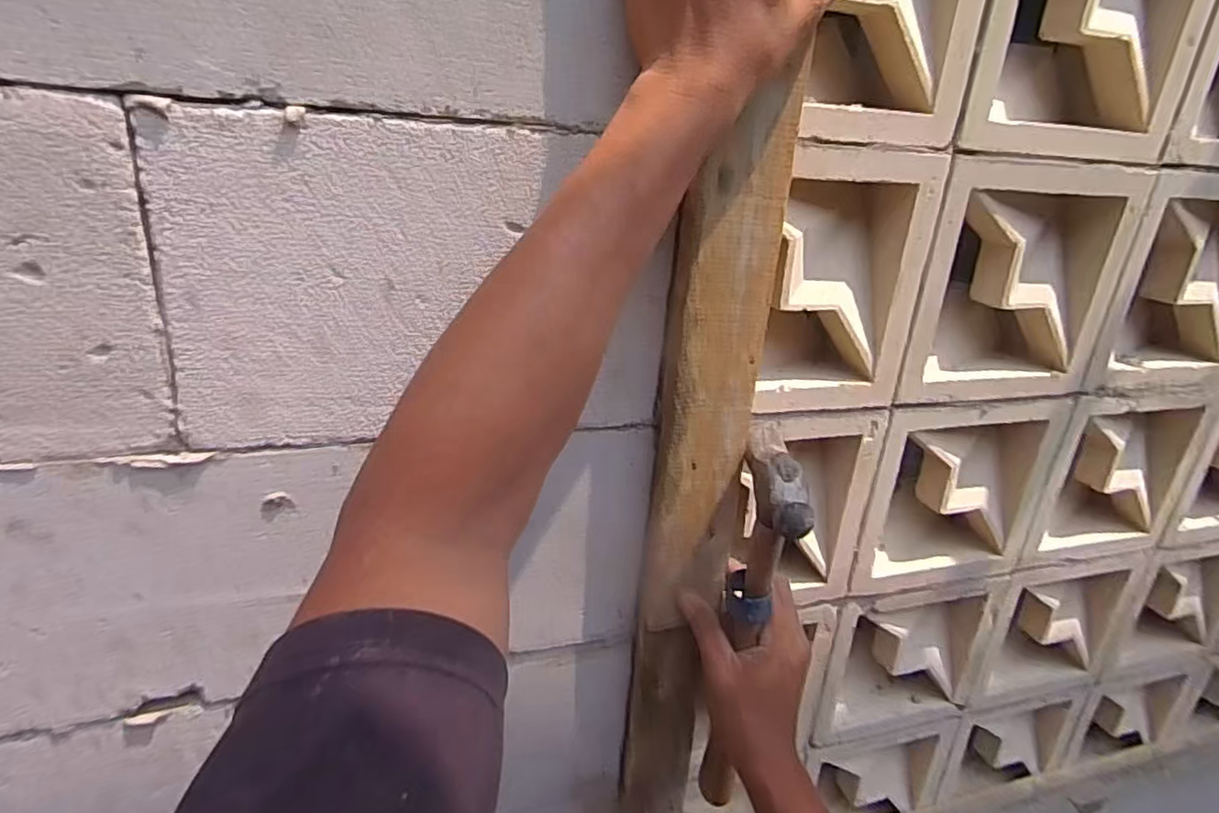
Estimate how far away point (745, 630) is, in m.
0.469
